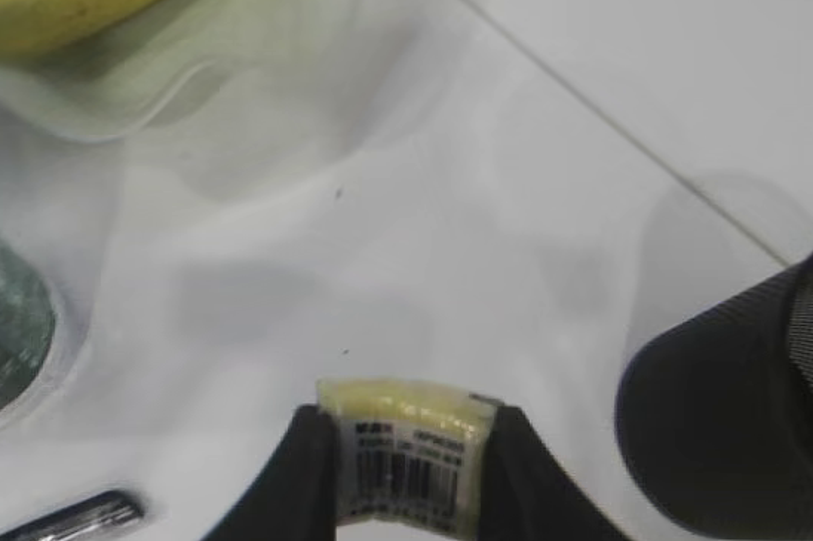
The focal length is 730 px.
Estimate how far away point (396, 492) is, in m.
0.114
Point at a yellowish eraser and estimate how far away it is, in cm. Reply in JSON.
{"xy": [407, 457], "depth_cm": 11.1}
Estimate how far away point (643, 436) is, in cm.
25.4
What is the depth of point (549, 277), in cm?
28.9
